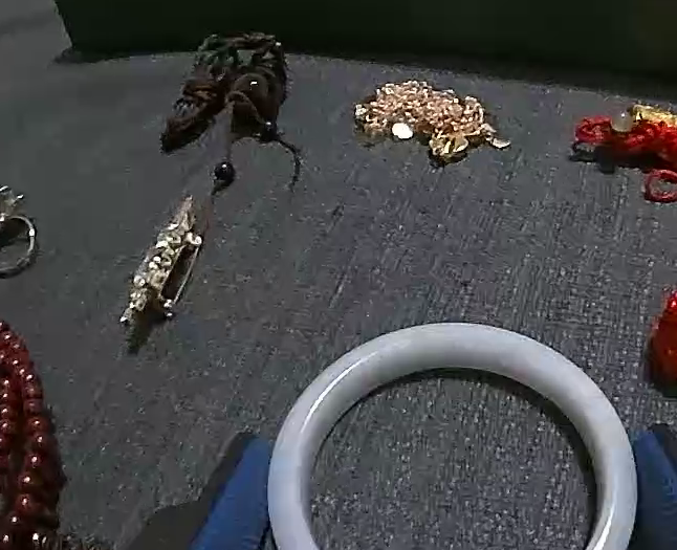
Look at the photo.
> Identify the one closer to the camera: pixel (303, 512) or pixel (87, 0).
pixel (303, 512)
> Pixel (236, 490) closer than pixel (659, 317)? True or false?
True
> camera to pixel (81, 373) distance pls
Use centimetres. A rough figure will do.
15
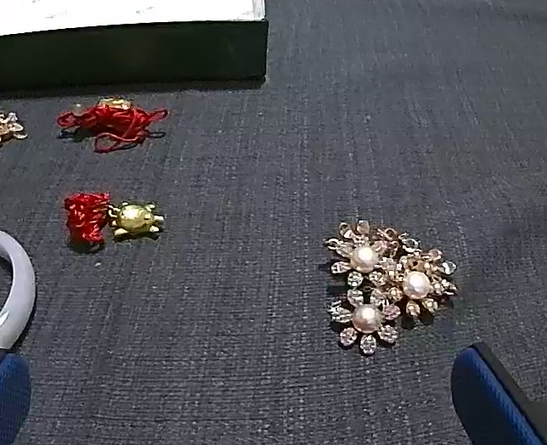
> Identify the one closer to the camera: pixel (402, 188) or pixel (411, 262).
pixel (411, 262)
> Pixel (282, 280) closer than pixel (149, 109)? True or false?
True
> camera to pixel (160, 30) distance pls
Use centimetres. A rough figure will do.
25
